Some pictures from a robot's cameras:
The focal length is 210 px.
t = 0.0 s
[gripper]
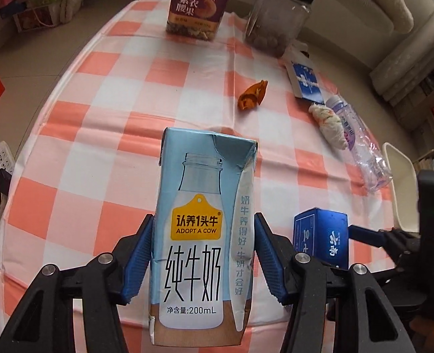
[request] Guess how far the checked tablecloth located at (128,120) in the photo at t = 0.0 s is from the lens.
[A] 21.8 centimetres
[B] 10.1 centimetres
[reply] A
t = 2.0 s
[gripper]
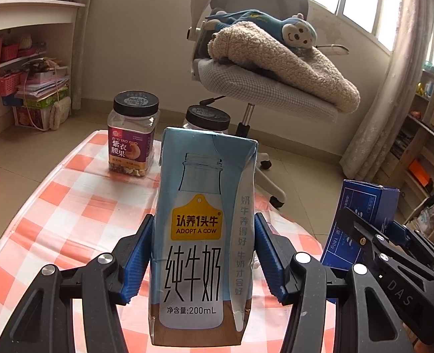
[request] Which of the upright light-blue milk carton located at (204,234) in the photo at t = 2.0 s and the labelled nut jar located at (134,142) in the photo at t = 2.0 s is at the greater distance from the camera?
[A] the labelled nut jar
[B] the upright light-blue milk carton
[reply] A
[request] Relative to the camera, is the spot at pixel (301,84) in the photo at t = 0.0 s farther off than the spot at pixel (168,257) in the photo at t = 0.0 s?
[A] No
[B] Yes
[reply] B
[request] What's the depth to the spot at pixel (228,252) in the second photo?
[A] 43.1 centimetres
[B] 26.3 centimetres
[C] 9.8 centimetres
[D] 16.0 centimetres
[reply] C
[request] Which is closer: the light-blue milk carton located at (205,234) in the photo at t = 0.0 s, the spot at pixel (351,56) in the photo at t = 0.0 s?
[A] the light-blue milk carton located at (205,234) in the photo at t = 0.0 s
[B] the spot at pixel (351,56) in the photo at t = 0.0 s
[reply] A
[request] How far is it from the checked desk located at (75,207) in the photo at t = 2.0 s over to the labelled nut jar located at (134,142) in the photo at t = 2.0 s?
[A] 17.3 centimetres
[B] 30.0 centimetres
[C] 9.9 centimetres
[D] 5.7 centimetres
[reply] A
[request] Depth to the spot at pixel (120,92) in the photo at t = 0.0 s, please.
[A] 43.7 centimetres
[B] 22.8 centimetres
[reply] B
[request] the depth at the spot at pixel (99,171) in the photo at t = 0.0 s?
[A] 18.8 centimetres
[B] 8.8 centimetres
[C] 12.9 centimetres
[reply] A
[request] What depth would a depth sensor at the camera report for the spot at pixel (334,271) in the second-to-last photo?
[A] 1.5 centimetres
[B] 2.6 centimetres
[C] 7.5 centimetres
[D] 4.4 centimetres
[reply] C
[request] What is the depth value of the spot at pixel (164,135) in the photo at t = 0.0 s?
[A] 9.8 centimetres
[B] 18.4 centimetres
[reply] A
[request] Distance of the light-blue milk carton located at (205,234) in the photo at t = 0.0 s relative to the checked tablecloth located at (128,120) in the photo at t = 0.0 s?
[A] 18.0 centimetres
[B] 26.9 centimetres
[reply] A
